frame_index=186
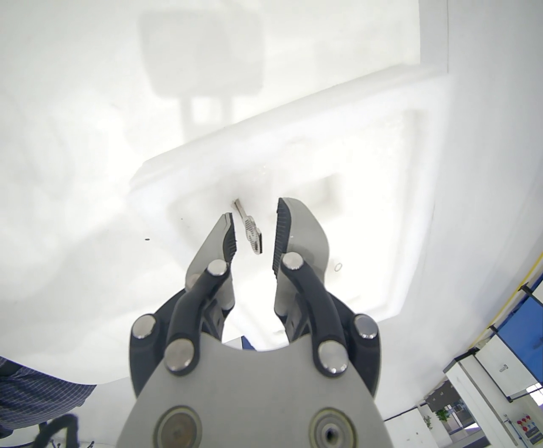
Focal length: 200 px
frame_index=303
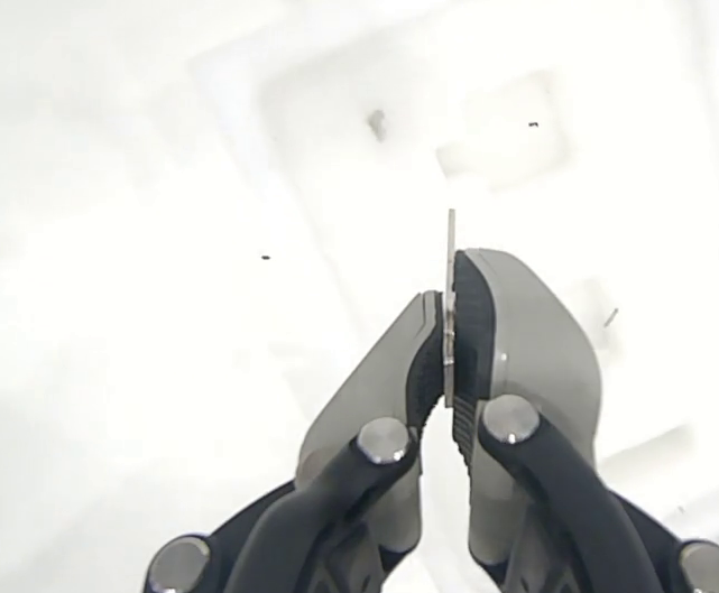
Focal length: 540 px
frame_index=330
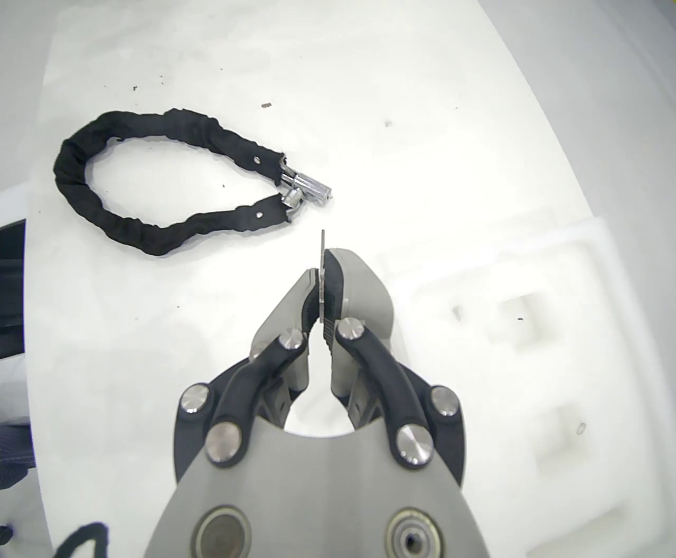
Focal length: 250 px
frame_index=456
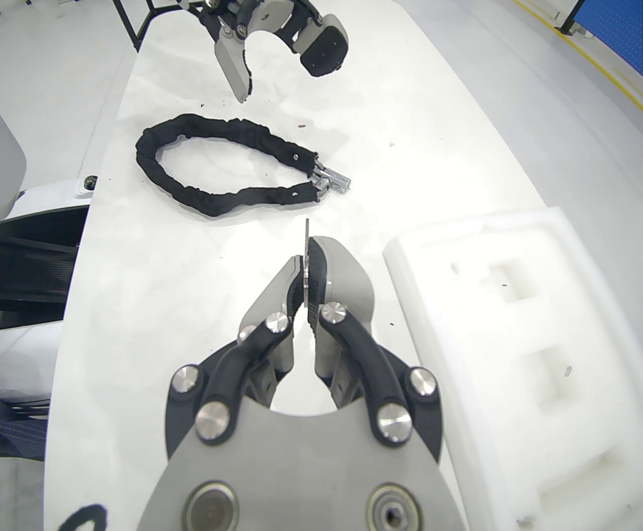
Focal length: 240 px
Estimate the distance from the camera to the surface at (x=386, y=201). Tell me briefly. Approximately 11.9 in.
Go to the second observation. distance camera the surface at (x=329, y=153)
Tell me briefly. The depth is 9.3 in.
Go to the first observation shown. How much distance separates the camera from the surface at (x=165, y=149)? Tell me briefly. Close to 5.6 in.
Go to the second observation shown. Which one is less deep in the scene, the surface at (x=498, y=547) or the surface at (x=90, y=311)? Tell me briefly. The surface at (x=498, y=547) is nearer the lens.
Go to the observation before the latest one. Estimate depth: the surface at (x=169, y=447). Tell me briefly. The camera is 8.2 in from the surface at (x=169, y=447).
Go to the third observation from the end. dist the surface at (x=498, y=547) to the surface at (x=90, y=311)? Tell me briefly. Around 8.8 in, point to point.
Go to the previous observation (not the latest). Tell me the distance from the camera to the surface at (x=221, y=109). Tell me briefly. It's 10.9 in away.
